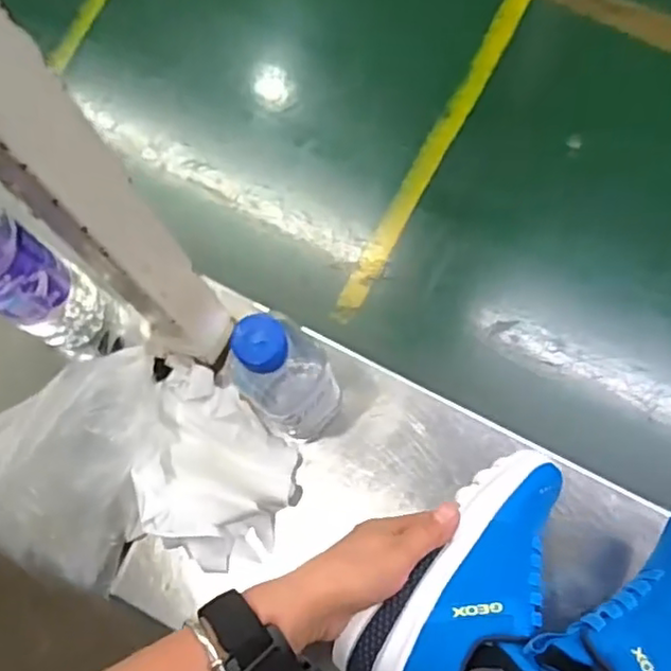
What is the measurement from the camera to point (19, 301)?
49.4 centimetres

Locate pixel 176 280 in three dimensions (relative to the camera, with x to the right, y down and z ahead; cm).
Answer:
(-10.0, -2.7, 45.2)

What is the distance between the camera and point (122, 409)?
0.510 metres

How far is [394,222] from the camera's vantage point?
24.28 inches

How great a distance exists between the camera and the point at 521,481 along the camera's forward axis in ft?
1.377

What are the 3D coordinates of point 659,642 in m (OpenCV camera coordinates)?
(0.179, 0.170, 0.337)

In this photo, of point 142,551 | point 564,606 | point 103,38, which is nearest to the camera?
point 564,606

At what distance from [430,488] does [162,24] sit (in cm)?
51.0

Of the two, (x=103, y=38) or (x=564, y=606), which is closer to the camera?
(x=564, y=606)

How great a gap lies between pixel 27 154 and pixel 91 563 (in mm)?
333

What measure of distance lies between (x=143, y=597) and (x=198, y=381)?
7.10 inches

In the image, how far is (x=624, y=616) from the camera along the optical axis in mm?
354

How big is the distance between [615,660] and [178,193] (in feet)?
1.753

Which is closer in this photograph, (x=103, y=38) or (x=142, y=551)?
(x=142, y=551)

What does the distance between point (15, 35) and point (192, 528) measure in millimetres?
329

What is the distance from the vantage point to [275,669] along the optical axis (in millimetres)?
321

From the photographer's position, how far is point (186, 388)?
1.794 ft

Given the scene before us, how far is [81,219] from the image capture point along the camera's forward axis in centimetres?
35.9

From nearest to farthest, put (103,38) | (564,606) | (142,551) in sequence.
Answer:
(564,606) → (142,551) → (103,38)

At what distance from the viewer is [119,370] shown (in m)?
0.509

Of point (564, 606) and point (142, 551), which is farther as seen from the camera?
point (142, 551)

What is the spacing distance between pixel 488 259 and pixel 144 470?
877 mm

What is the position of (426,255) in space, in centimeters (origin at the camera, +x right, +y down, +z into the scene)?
(16.8, -12.1, 129.8)
